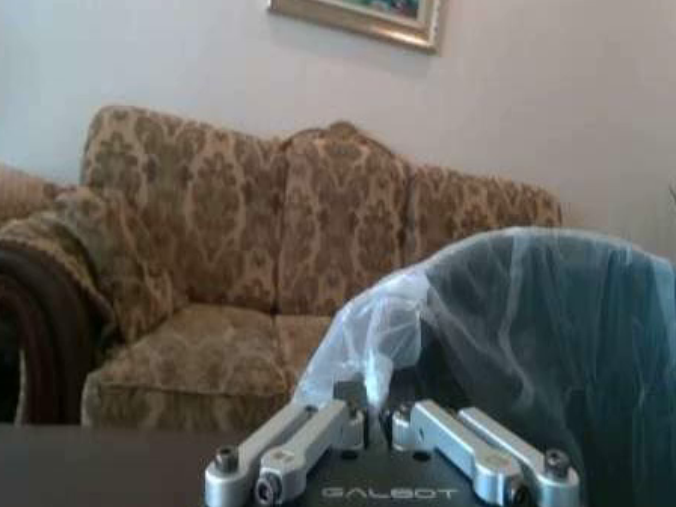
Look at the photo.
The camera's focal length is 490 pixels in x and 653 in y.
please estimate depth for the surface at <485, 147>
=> 2.45 m
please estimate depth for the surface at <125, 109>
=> 1.84 m
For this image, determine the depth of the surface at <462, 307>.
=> 0.30 m
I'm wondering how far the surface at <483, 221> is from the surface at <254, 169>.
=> 0.96 m
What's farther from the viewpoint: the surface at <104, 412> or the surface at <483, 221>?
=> The surface at <483, 221>
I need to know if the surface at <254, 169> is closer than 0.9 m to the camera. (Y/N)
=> N
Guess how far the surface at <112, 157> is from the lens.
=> 1.80 m
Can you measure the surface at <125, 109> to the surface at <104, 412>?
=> 0.93 m
